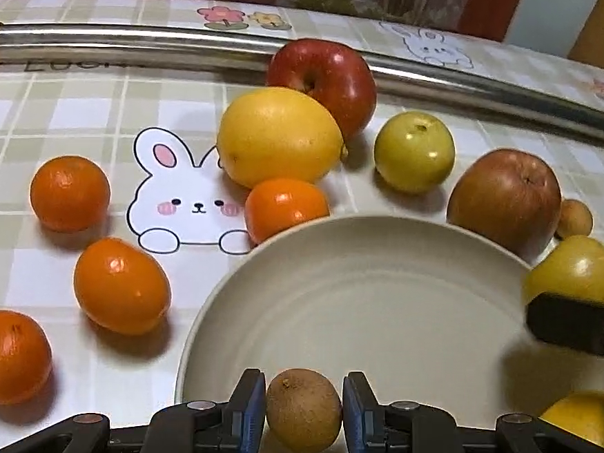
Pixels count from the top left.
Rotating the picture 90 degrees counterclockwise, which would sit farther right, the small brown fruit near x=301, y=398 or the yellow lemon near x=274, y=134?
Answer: the small brown fruit
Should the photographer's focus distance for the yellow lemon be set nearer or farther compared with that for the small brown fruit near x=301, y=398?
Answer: farther
